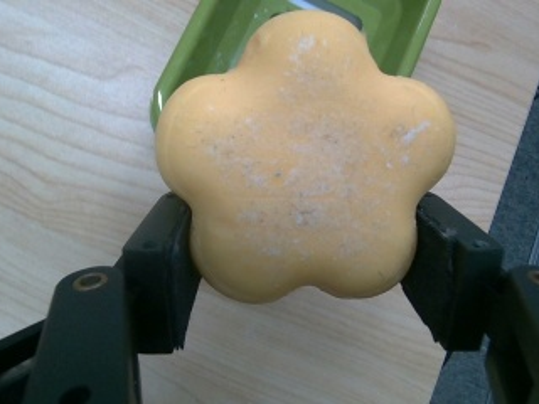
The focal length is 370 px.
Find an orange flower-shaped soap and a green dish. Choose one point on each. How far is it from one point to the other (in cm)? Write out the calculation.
Orange flower-shaped soap: pixel (307, 140), depth: about 7.5 cm
Green dish: pixel (396, 21), depth: about 17.4 cm
Gap across the image: about 9.0 cm
Depth gap = 17.4 - 7.5 = 9.9 cm
Straight-line distance = sqrt(gap across the image^2 + depth gap^2) = sqrt(9.0^2 + 9.9^2) = 13.4 cm
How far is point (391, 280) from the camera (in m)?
0.080
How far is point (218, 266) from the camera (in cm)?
7.8
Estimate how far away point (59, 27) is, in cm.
16.8
